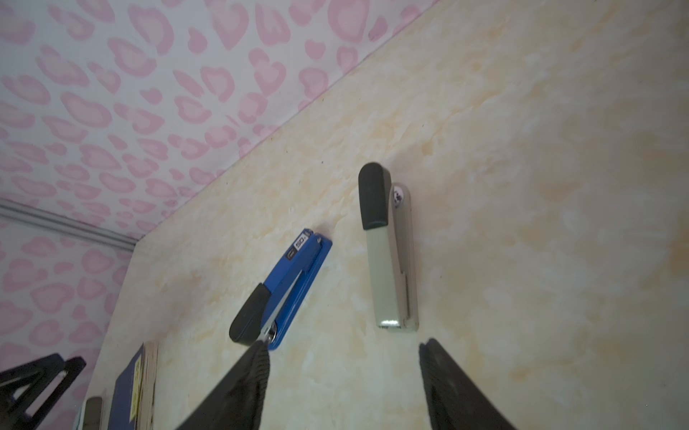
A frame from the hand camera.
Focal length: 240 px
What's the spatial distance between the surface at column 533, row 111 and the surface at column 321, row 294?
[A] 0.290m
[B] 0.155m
A

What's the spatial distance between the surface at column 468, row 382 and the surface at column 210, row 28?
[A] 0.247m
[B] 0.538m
B

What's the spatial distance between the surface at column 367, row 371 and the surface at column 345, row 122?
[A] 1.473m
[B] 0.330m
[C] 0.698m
B

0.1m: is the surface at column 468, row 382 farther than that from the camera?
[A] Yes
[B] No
B

